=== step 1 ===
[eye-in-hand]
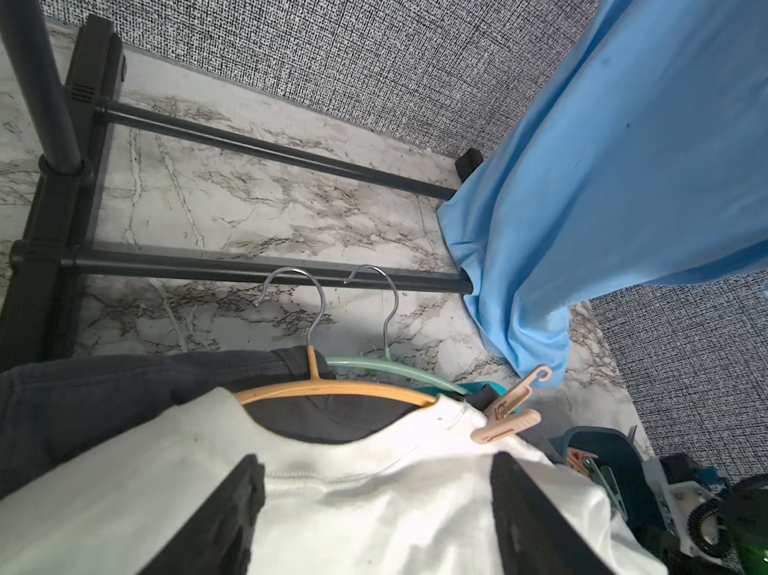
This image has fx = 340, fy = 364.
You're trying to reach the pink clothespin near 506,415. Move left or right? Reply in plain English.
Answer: The lateral correction needed for the pink clothespin near 506,415 is to the right.
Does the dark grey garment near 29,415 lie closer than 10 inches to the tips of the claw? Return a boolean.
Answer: True
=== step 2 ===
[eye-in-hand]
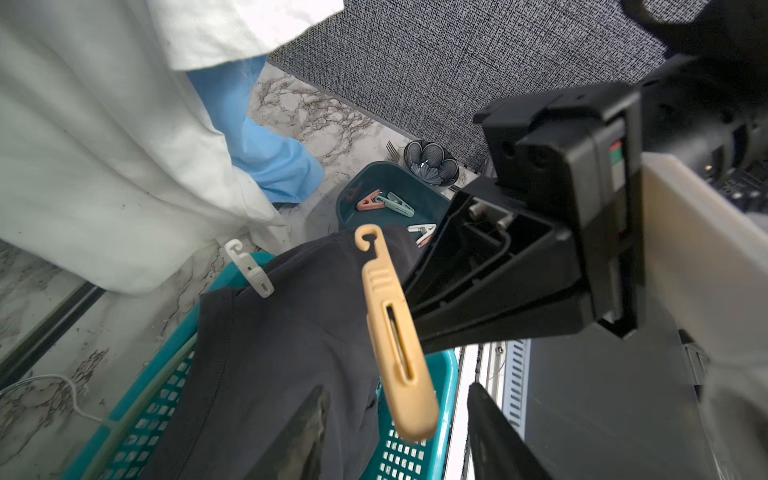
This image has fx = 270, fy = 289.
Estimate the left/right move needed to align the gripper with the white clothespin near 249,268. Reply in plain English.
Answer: The sideways correction needed to align the end effector with the white clothespin near 249,268 is 5.1 inches to the left.
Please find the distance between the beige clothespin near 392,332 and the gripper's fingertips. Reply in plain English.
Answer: Measured at the fingertips, my distance to the beige clothespin near 392,332 is 1.0 inches.
